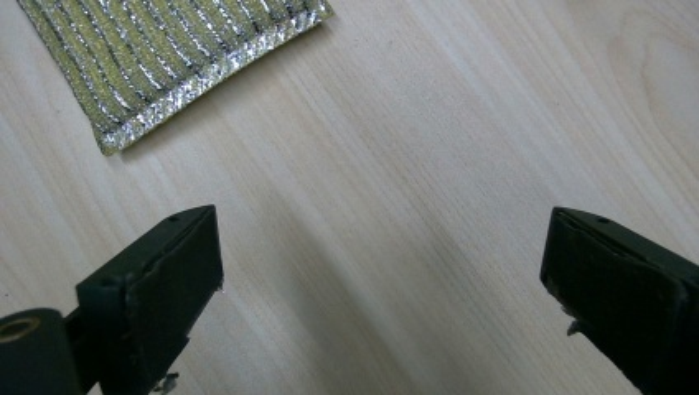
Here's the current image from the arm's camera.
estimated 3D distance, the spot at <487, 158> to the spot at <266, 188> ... 84 mm
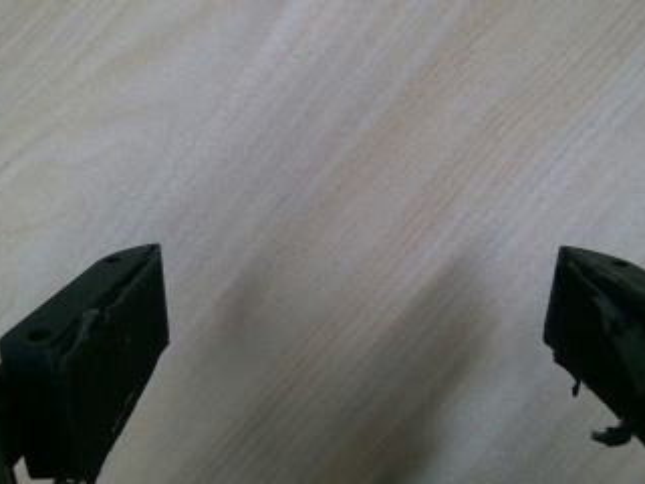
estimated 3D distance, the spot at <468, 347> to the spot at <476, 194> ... 46 mm
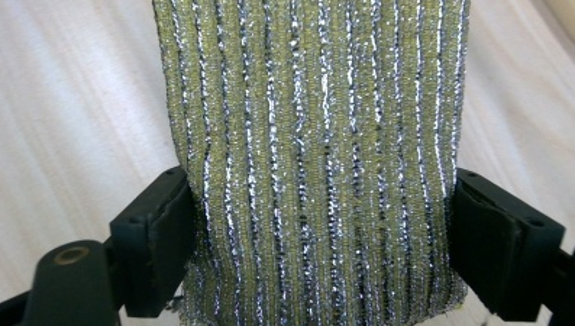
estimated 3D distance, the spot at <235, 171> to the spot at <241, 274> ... 26 mm
